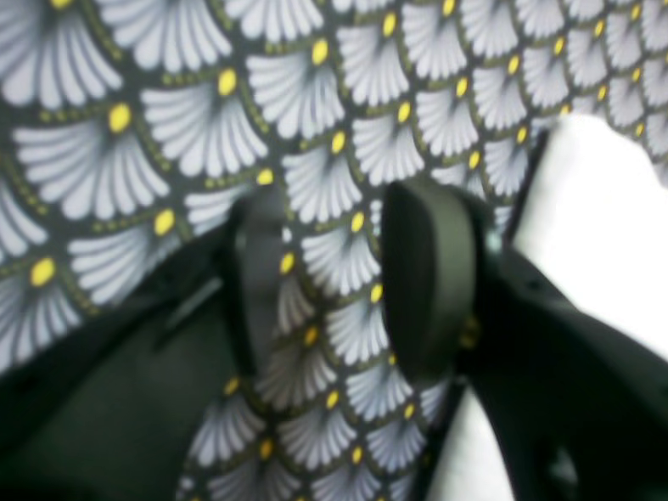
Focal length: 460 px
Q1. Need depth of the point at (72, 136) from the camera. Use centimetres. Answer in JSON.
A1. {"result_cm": 10.5}

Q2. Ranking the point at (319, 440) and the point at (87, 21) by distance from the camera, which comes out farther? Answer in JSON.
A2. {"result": "point at (319, 440)"}

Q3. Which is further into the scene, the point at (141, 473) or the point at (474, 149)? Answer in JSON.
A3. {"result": "point at (474, 149)"}

